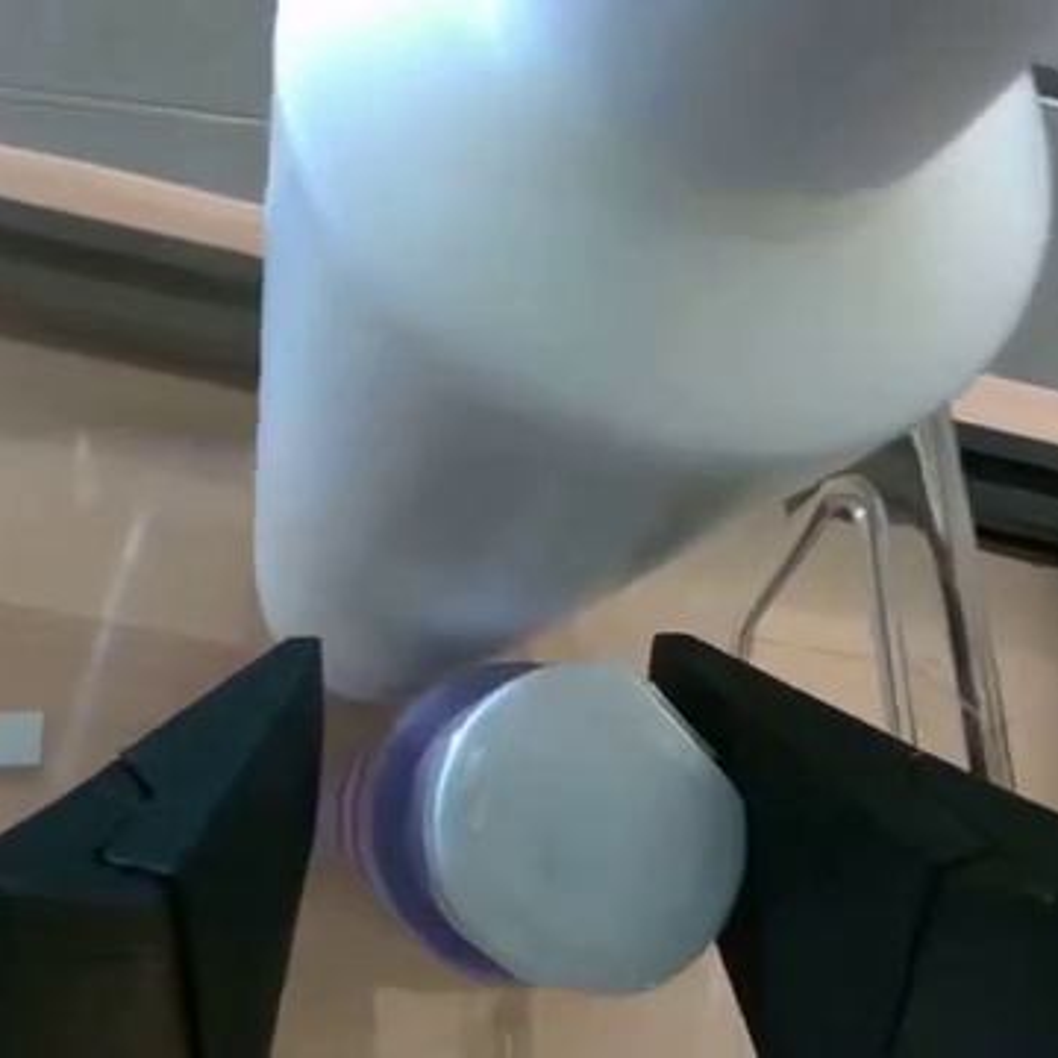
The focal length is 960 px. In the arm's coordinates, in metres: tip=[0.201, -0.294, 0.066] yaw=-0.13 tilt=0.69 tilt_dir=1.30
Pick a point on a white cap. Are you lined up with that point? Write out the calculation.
White cap: pixel (586, 818)
Where the gripper would land, going straight down: (508, 682)
Offset right in the image ≈ 0.001 m
Offset up in the image ≈ -0.015 m
Image right, in the arm's axes = (cos(yaw), sin(yaw)) = (cos(-0.13), sin(-0.13)) = (0.992, -0.130)
Image up, in the arm's axes = (-sin(yaw), cos(yaw)) = (0.130, 0.992)
Move = offset right · image right + offset up · image up = 0.001 · (0.992, -0.130) + (-0.015) · (0.130, 0.992) = (-0.001, -0.015) m
Target = tip + move = (0.201, -0.294) + (-0.001, -0.015) = (0.200, -0.309) m
Length of the move = √((-0.001)² + (-0.015)²) = 0.015 m
Lined up (within 0.02 m)? 0.015 < 0.02, so yes
